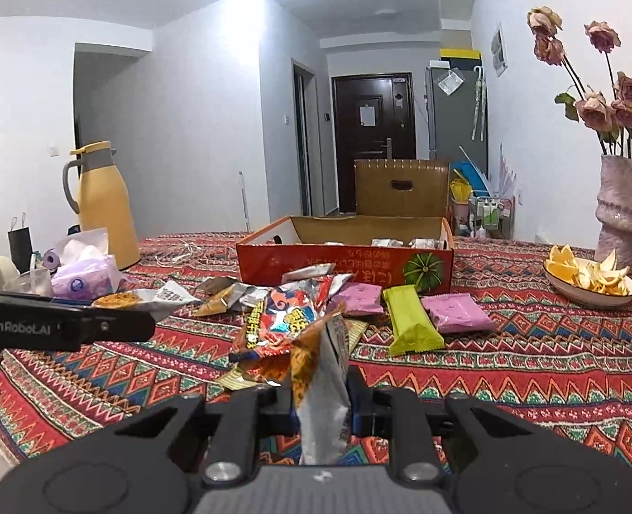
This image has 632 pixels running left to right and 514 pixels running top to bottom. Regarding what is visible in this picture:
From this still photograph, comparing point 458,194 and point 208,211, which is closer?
point 458,194

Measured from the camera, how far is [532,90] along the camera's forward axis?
4.294 feet

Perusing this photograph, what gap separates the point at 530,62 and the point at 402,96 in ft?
11.12

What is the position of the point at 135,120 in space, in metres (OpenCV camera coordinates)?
(-2.053, -1.618, 3.241)

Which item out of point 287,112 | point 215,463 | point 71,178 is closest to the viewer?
point 215,463

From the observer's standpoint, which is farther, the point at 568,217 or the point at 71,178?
the point at 71,178

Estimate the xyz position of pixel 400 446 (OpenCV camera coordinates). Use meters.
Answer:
(0.018, 0.039, 0.061)

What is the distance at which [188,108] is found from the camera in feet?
9.86

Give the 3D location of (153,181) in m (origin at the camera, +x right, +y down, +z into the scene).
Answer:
(-1.812, -0.877, 3.403)

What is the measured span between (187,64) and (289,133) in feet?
4.45

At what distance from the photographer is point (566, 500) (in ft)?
0.11

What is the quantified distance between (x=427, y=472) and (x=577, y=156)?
132.7 cm

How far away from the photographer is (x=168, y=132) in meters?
3.15

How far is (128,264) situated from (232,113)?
2589 millimetres

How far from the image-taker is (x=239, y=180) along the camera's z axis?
308.3 cm

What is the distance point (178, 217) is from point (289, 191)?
1.23 metres

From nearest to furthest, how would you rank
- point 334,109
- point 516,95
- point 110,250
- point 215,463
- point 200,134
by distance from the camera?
point 215,463 → point 110,250 → point 516,95 → point 200,134 → point 334,109

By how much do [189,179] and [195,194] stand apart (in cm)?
17.3

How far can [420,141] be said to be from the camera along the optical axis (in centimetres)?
450.0

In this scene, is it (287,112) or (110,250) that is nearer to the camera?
(110,250)

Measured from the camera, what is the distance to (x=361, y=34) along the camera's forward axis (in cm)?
397.3

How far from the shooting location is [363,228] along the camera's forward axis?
68.3 centimetres

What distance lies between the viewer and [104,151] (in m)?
0.66
